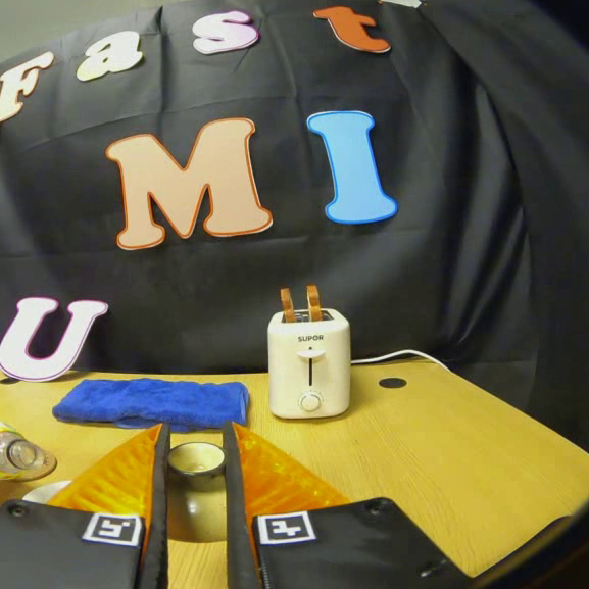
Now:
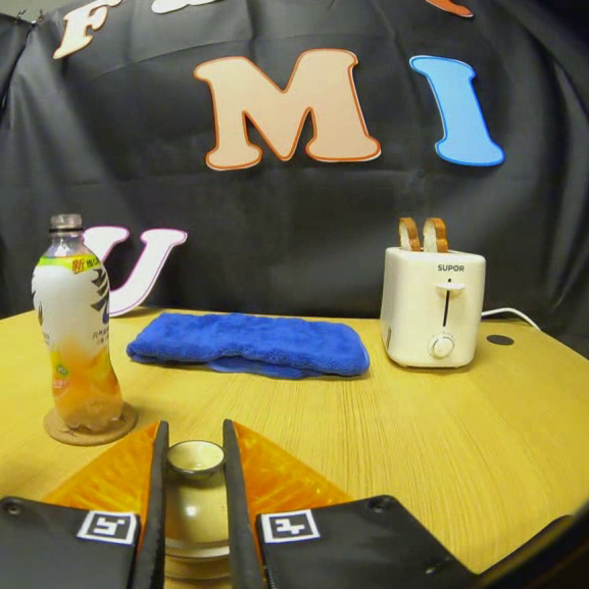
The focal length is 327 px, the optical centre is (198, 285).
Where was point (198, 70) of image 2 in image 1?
[109, 150]
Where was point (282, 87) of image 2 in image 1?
[183, 164]
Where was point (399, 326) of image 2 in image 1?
[274, 386]
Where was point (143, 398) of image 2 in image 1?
[64, 450]
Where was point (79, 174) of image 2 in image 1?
[10, 246]
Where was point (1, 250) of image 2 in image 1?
out of view
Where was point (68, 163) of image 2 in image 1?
[1, 236]
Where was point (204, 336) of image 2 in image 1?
[114, 400]
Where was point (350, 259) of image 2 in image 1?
[250, 322]
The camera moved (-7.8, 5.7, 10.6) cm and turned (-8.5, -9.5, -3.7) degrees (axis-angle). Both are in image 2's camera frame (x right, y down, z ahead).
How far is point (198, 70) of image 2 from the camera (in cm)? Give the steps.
Match in image 1: (109, 150)
Lens distortion: too large to triangulate
Depth ≈ 65.8 cm
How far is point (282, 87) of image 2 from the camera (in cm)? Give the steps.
Match in image 1: (183, 164)
Lens distortion: too large to triangulate
Depth ≈ 60.0 cm
